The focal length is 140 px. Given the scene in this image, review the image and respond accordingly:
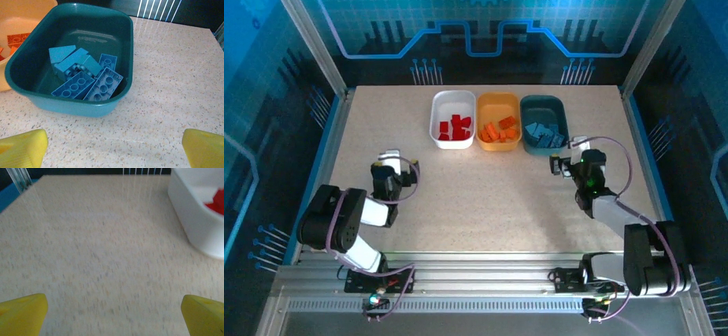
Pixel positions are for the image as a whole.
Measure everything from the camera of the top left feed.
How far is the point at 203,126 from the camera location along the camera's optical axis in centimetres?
22.7

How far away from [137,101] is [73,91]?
0.363 feet

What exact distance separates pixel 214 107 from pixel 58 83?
11.36 inches

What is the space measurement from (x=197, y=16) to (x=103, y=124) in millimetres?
439

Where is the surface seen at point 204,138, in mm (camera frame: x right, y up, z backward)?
(50, -29, -73)

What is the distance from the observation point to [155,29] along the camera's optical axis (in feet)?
1.305

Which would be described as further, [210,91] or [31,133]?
[210,91]

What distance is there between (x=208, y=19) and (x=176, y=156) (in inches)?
17.03

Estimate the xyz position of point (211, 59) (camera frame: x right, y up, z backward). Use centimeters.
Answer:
(24.9, 6.6, -34.1)

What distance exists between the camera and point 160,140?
205mm

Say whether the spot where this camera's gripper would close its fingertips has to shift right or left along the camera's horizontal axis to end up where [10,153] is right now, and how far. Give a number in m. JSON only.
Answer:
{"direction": "left", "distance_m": 0.049}

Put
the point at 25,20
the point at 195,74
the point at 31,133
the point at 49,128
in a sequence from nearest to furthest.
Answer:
the point at 31,133, the point at 49,128, the point at 195,74, the point at 25,20

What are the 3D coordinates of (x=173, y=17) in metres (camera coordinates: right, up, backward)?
(0.192, 0.212, -0.427)

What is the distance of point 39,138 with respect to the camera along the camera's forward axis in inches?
3.34

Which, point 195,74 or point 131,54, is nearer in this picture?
point 131,54

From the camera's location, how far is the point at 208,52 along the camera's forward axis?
1.169 feet

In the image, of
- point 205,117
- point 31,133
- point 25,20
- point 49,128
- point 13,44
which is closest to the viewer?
point 31,133

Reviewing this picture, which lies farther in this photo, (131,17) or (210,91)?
(131,17)

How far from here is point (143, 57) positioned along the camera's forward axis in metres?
0.316

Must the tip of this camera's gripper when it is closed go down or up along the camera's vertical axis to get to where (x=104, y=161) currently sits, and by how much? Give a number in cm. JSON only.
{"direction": "down", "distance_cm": 6.6}

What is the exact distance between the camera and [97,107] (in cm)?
16.0

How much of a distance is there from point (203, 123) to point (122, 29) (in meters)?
0.243

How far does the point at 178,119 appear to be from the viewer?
230 millimetres

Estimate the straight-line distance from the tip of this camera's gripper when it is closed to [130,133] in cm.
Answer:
12.2

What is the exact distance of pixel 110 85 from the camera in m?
0.211

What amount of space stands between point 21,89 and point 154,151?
0.625ft

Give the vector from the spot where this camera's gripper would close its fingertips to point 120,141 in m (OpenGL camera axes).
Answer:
(0.010, -0.046, -0.105)
